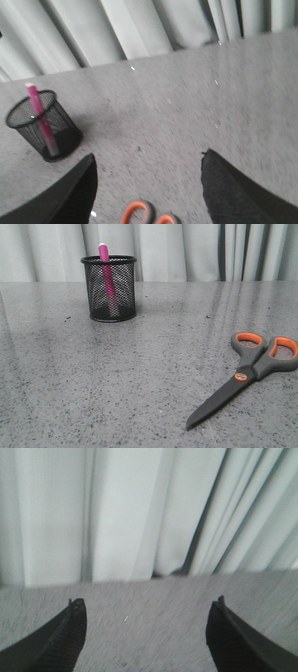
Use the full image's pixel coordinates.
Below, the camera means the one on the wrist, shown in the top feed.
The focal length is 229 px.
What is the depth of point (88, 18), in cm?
57.0
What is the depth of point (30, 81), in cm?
70.8
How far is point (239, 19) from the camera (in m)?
0.52
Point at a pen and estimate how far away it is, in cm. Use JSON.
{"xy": [35, 100], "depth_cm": 38.7}
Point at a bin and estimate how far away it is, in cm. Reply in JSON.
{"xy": [56, 128], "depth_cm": 40.2}
